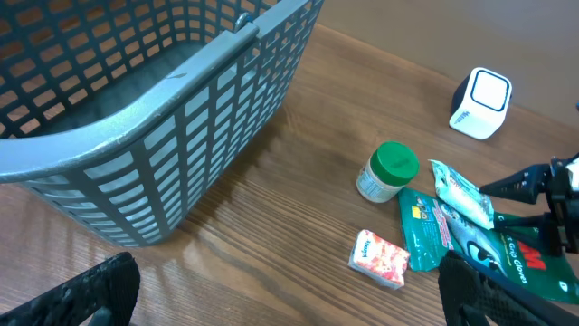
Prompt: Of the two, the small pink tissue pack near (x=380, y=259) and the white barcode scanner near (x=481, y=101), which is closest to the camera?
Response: The small pink tissue pack

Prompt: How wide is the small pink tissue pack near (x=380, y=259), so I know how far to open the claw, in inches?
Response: 2.9in

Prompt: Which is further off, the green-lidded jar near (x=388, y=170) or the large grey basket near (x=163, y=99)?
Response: The green-lidded jar

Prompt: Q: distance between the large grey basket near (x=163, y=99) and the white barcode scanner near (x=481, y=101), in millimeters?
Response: 626mm

